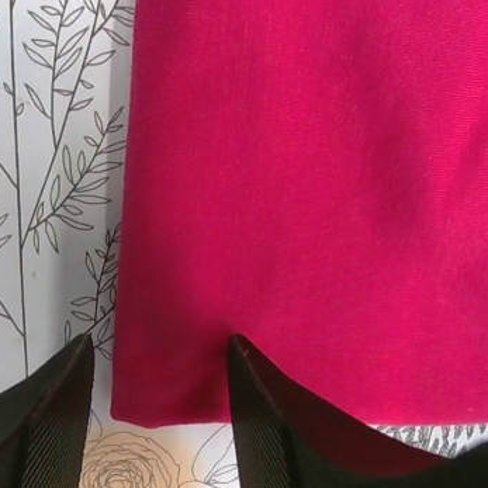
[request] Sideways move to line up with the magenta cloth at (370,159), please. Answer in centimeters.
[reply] Best guess: 5.4 cm right.
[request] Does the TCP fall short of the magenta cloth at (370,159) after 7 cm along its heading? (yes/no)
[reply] No
